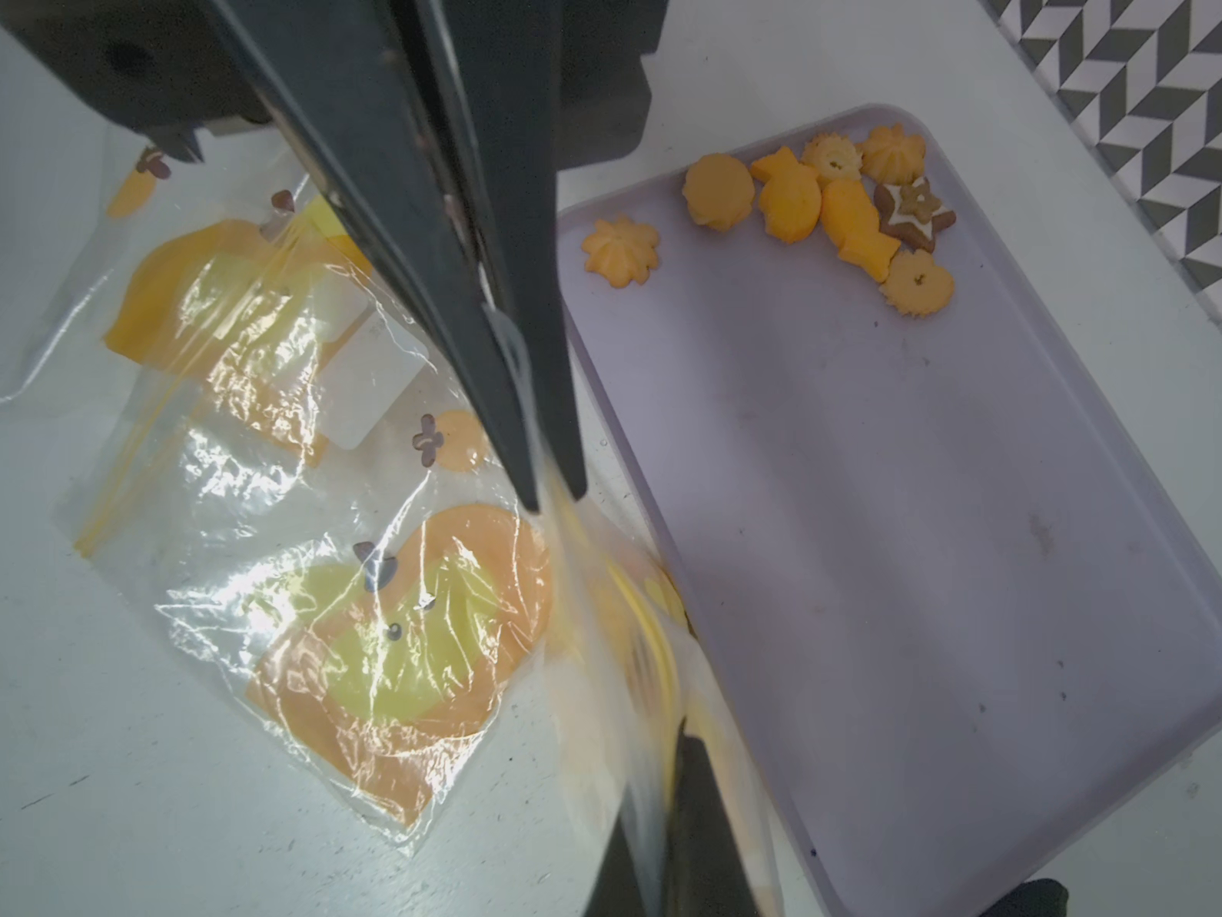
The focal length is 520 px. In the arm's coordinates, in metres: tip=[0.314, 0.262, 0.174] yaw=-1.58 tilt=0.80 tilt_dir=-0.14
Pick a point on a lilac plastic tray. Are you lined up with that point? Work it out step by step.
Lilac plastic tray: at (940, 559)
Spot straight below the gripper: (616, 767)
Gap right in the picture ≈ 0.200 m
Gap up in the picture ≈ 0.068 m
Picture right, in the arm's axes = (cos(yaw), sin(yaw)) = (cos(-1.58), sin(-1.58)) = (-0.009, -1.000)
Picture up, in the arm's axes = (-sin(yaw), cos(yaw)) = (1.000, -0.009)
Move = gap right × picture right + gap up × picture up = 0.200 × (-0.009, -1.000) + 0.068 × (1.000, -0.009) = (0.066, -0.201) m
New position = tip + move = (0.314, 0.262) + (0.066, -0.201) = (0.380, 0.061) m
Length of the move = √(0.066² + (-0.201)²) = 0.212 m
Lined up (within 0.02 m)? 0.212 ≥ 0.02, so no
